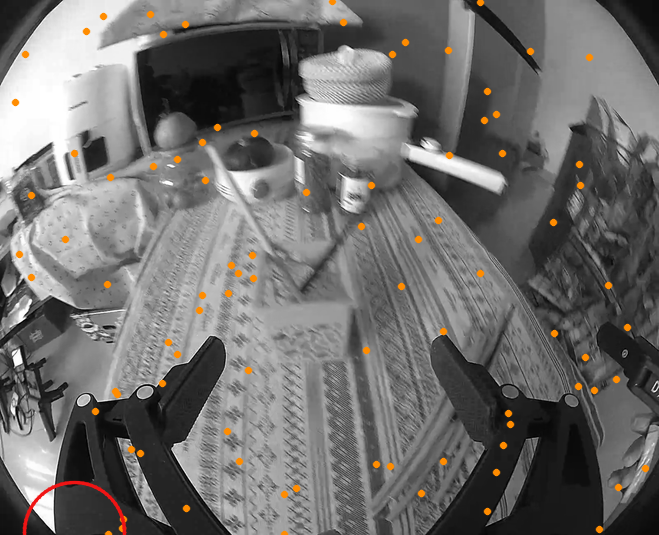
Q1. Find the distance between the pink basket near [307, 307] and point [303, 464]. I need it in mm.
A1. approx 144 mm

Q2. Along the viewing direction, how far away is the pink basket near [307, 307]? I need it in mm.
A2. It's roughly 178 mm from the lens.

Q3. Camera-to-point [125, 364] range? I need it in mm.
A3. 220 mm, roughly.

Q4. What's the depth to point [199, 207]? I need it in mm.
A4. Maybe 450 mm.

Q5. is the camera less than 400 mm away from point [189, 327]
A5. yes

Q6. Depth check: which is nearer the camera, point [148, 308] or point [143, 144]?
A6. I'd say point [148, 308].

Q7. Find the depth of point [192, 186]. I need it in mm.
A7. Roughly 466 mm from the viewpoint.

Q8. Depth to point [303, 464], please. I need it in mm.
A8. 173 mm from the camera.

